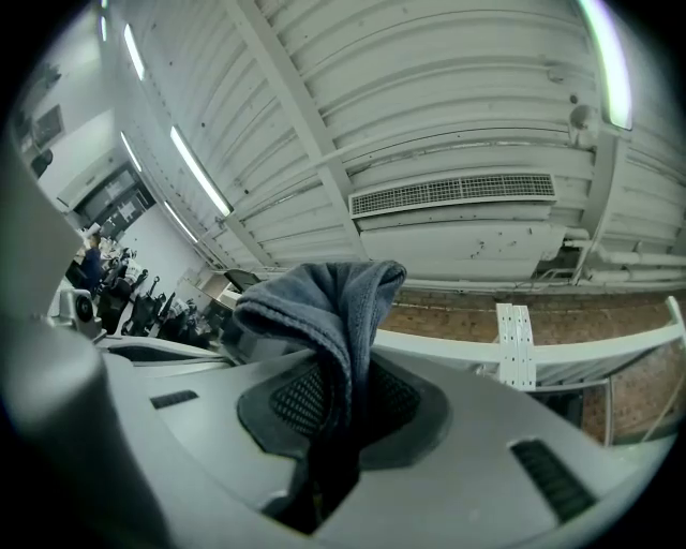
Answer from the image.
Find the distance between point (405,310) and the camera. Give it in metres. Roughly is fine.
1.20 m
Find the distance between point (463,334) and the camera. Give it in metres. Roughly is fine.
0.89 m
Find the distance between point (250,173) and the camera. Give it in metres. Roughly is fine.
1.46 m
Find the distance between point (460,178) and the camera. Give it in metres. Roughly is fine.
0.69 m
